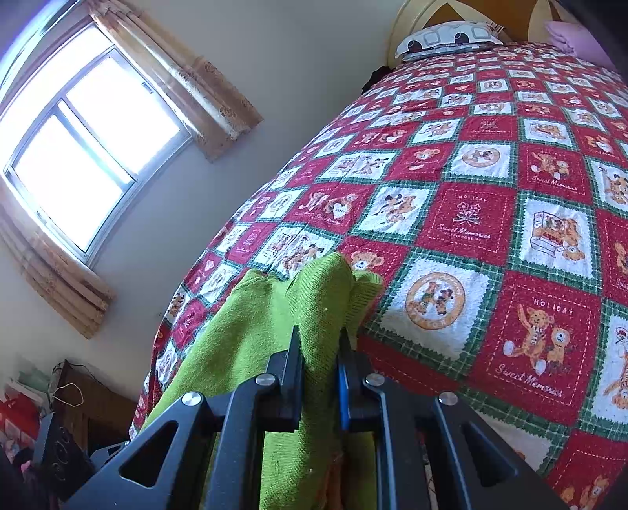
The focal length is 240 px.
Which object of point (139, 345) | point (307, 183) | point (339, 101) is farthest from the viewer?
point (339, 101)

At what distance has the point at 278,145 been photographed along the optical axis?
4.379 ft

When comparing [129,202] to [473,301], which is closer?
[473,301]

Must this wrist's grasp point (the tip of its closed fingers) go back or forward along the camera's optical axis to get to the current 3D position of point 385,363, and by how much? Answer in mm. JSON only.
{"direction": "forward", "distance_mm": 47}

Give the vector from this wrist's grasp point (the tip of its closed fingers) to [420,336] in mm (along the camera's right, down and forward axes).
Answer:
(81, 15, 44)

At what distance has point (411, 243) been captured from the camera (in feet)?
0.748

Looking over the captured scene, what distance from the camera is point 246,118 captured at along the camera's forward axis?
110.2cm

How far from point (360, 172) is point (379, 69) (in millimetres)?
1514

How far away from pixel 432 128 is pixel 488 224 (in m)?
0.248

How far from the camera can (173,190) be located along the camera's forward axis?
114.4 centimetres

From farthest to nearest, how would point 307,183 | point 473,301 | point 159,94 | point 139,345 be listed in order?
point 139,345
point 159,94
point 307,183
point 473,301

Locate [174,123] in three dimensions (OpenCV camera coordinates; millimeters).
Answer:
(-849, -882, 1063)

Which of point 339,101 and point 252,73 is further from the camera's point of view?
point 339,101

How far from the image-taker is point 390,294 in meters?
0.210

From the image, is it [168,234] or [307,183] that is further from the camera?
[168,234]

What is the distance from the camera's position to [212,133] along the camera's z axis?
1081 millimetres

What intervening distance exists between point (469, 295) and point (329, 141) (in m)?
0.524

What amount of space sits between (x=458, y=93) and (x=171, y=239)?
1.448 m

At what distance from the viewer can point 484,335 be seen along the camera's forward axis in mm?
142

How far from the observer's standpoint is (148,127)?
3.244 feet

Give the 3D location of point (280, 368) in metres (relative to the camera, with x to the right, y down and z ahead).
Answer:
(-0.015, 0.040, 0.092)

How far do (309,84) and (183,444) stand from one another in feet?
6.118

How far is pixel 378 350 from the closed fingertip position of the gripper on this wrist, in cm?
8.0

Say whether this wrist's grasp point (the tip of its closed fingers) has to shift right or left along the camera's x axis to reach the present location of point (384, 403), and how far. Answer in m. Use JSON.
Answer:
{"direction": "right", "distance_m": 0.021}

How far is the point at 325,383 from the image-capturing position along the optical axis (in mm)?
95

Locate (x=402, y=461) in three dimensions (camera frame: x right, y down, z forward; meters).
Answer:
(0.022, 0.050, 0.046)

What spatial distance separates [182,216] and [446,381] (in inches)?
56.18
